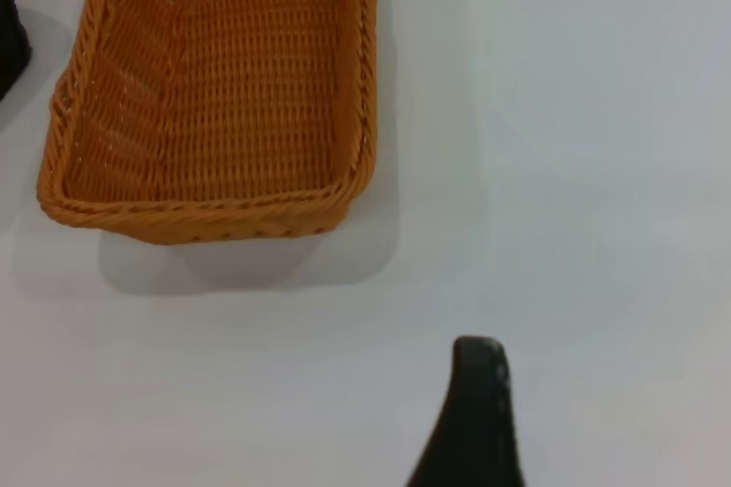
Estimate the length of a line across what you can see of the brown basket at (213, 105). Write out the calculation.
True span ~ 19.6 cm
Opposite edges: (72, 54), (374, 54)
Apparent span = 374 - 72 = 302 px
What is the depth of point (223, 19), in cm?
65.4
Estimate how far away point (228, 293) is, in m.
0.528
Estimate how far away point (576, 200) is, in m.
0.544
